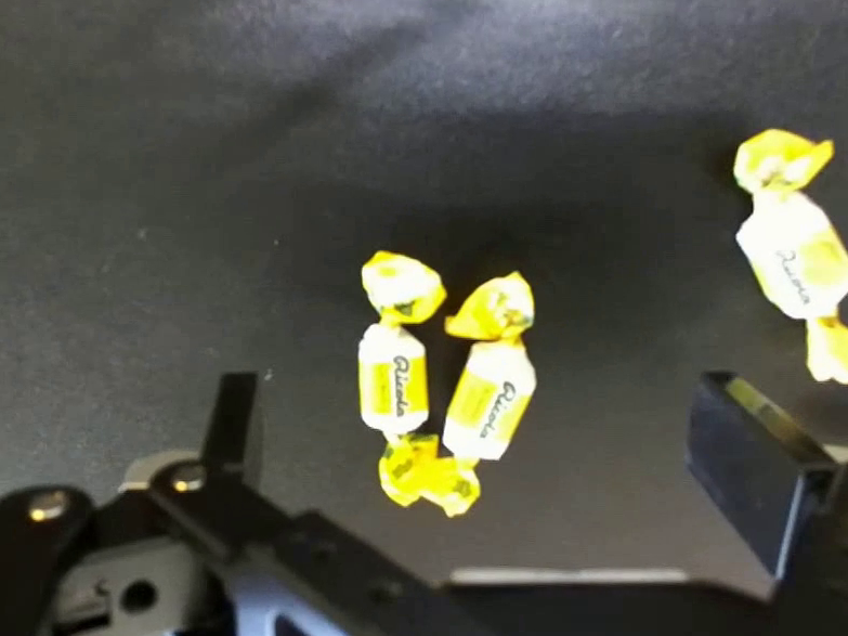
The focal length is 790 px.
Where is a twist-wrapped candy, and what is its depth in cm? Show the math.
Pixel: (787, 237)
Endpoints: (772, 130), (822, 380)
Apparent size = sqrt((822 - 772)^2 + (380 - 130)^2) = 255 px
True size: about 5.4 cm
Depth = focal length * true size / apparent size = 790 * 5.4 / 255 = 16.7 cm
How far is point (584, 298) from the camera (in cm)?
18.2
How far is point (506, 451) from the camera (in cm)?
19.5
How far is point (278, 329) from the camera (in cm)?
19.2
